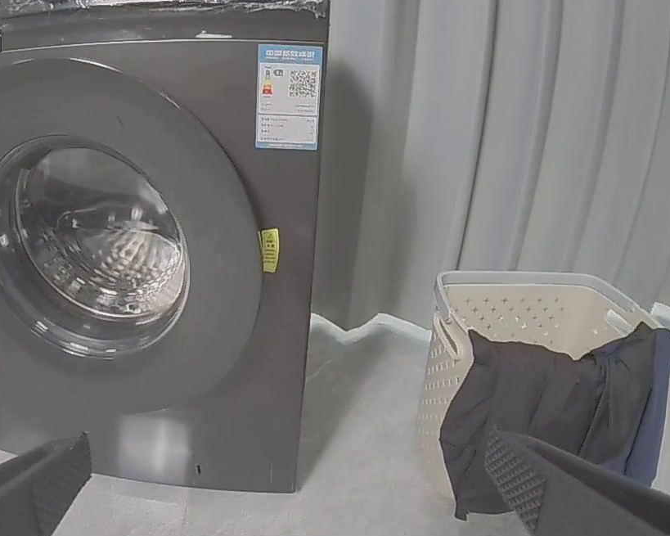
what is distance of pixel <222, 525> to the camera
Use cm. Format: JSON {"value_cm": 64.1}
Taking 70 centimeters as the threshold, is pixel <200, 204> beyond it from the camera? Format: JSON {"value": false}
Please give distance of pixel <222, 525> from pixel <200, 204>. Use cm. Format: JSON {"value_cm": 54.4}
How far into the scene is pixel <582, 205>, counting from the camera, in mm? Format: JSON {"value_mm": 1107}
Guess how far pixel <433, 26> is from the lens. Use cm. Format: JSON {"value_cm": 92.3}
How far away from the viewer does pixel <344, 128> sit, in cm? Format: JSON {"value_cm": 98.5}
